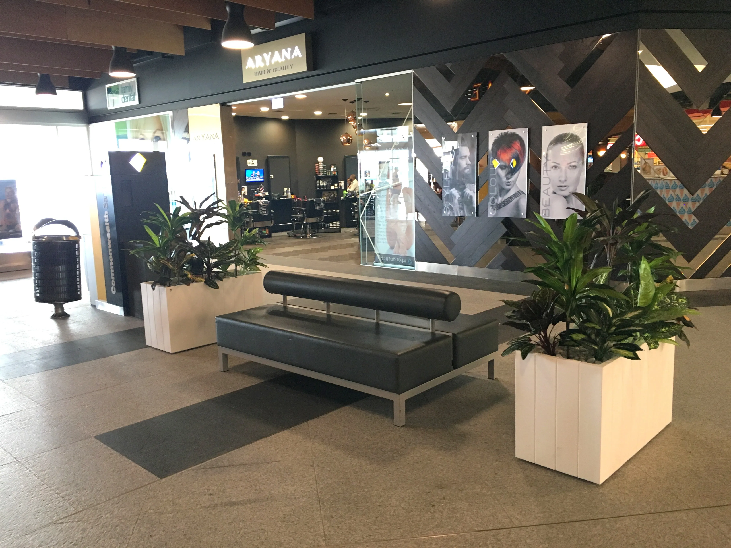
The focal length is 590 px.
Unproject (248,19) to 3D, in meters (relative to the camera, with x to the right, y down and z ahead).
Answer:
(-1.67, -3.64, 8.34)

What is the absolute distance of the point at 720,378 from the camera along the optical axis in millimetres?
3963

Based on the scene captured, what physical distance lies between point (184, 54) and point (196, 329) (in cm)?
717

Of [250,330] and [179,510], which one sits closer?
[179,510]

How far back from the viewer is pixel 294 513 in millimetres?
2496

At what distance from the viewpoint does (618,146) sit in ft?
20.8

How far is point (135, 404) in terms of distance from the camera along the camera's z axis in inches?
153

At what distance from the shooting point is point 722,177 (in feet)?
21.3

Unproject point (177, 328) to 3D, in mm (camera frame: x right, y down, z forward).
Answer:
(-1620, 469, 5039)

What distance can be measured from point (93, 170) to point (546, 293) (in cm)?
1326

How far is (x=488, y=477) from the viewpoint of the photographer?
2740 millimetres

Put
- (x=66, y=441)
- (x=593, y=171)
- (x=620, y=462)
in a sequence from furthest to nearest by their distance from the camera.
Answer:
(x=593, y=171) → (x=66, y=441) → (x=620, y=462)

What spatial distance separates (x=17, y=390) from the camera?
14.0 feet

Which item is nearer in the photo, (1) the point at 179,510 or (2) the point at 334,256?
(1) the point at 179,510

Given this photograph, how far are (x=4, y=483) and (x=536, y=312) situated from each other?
2.73 m

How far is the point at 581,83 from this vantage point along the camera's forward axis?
6.49 metres

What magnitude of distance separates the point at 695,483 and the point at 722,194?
4.95 metres

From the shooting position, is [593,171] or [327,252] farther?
[327,252]

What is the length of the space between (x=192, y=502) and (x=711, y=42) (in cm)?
683

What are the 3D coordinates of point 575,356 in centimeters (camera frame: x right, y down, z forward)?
(99, 39, 277)

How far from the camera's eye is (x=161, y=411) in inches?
147

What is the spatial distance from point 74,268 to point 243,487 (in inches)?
199

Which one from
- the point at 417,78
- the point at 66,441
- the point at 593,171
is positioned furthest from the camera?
the point at 417,78
